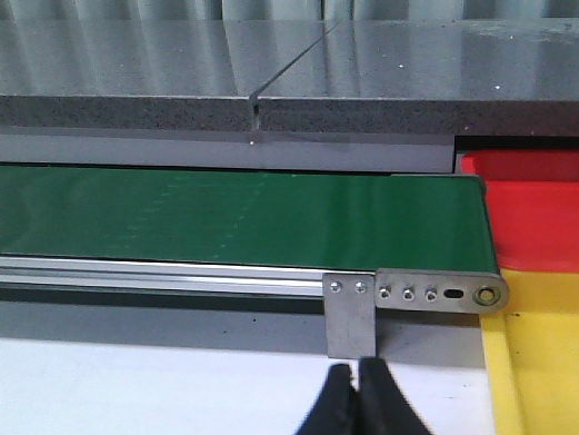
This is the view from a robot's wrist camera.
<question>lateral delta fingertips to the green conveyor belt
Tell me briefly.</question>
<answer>Around 5.8 centimeters left.</answer>
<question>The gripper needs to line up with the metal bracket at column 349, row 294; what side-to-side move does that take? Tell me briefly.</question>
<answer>0.6 centimeters left, more or less.</answer>
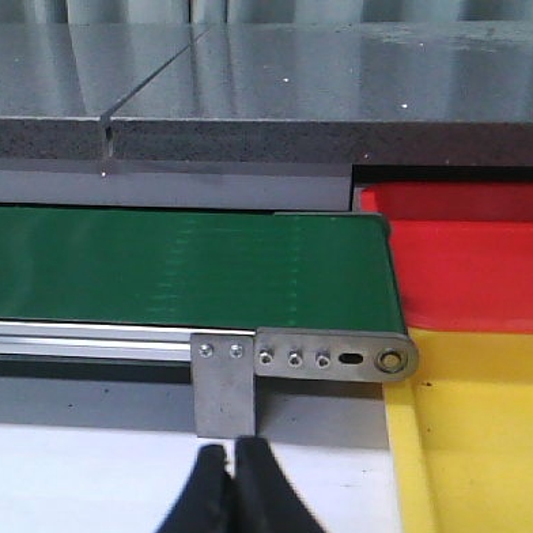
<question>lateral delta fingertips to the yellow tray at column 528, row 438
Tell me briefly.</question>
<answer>Around 15.7 centimeters right.</answer>
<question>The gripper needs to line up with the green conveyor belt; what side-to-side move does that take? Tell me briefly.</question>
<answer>7.6 centimeters left, more or less.</answer>
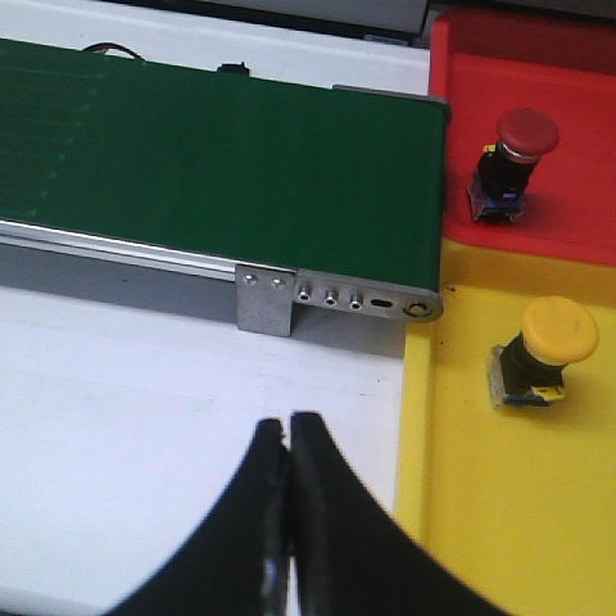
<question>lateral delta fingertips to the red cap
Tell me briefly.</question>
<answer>Around 14.6 centimeters right.</answer>
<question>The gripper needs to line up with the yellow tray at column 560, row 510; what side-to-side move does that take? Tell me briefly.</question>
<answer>14.5 centimeters right, more or less.</answer>
